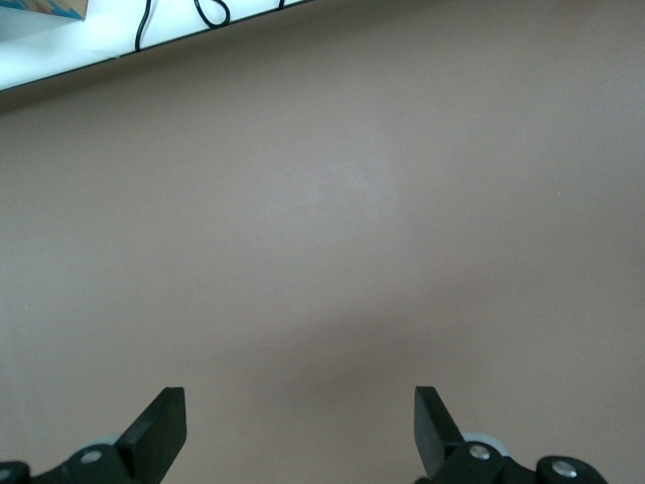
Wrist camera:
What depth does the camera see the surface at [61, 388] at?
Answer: It's 57.8 centimeters away.
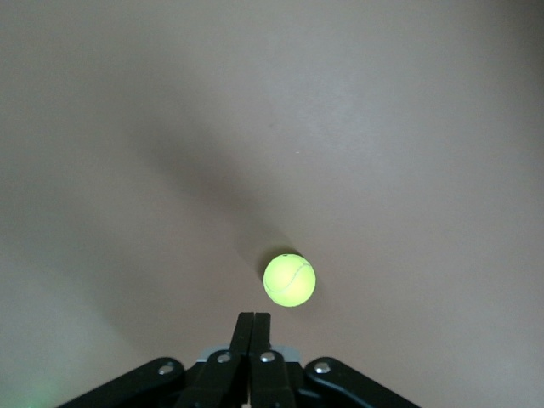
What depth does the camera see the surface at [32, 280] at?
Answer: It's 45.5 centimeters away.
